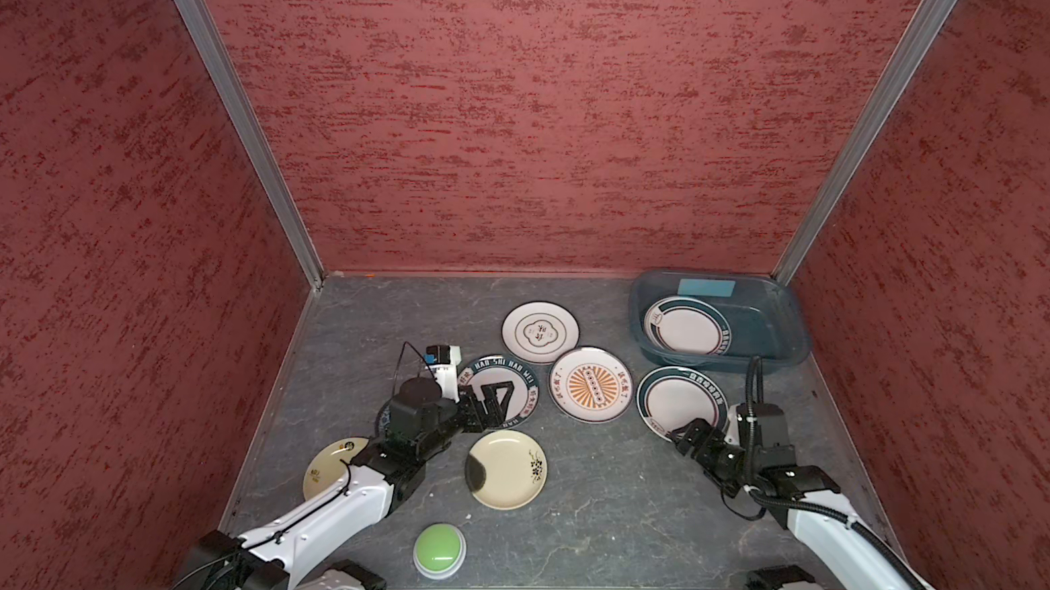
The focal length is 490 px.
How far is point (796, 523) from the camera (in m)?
0.58
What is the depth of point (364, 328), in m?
1.14
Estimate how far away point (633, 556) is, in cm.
82.1
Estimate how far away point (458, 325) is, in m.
1.15
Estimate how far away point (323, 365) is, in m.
1.07
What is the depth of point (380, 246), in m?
1.22
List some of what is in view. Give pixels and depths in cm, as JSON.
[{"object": "white plate black line motif", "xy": [540, 330], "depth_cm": 112.6}, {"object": "cream yellow plate", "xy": [517, 467], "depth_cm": 91.7}, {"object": "orange sunburst white plate", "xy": [586, 382], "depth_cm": 103.6}, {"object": "translucent blue plastic bin", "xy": [770, 332], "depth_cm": 113.7}, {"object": "green push button", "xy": [439, 550], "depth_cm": 80.1}]
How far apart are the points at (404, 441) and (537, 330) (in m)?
0.53
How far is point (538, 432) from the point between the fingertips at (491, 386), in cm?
18.1
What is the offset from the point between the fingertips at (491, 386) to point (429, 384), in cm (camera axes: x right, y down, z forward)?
-7.2, -2.7, -17.2
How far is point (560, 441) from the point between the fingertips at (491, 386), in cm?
20.8
